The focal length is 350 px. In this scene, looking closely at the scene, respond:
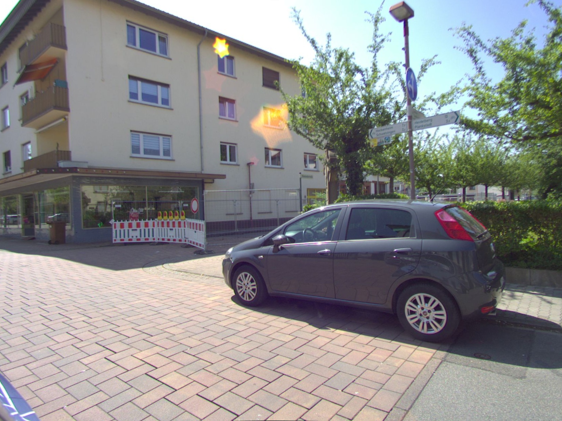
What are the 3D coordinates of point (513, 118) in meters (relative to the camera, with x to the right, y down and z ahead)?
(4.30, -1.66, 6.52)

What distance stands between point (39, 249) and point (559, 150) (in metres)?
40.1

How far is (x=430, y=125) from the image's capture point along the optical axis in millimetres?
6253

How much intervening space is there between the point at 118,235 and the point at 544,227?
17.4 m

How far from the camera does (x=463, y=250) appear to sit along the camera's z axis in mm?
3487

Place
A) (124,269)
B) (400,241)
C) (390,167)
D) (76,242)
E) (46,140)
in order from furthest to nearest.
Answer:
1. (46,140)
2. (76,242)
3. (390,167)
4. (124,269)
5. (400,241)

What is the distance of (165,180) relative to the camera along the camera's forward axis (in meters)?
19.6

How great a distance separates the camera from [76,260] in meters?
10.6

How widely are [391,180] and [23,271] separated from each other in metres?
12.9

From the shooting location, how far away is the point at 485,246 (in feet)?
11.6

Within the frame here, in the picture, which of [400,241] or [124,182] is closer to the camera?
[400,241]

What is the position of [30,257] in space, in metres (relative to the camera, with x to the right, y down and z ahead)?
(-8.28, 1.52, 11.48)

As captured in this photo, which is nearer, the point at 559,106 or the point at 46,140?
the point at 559,106

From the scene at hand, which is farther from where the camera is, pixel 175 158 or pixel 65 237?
pixel 175 158

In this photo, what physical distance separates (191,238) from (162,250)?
1.13 meters

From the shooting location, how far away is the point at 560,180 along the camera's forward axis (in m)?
32.7

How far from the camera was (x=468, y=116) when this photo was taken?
5981 mm

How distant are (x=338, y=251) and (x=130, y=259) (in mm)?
8346

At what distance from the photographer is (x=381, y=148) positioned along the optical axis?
801 cm

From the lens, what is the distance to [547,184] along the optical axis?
34.9m

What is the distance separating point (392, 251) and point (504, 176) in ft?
74.1

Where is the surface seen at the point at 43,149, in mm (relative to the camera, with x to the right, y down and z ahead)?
(-13260, -3312, 19417)

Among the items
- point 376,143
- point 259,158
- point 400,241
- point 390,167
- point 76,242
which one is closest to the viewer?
point 400,241
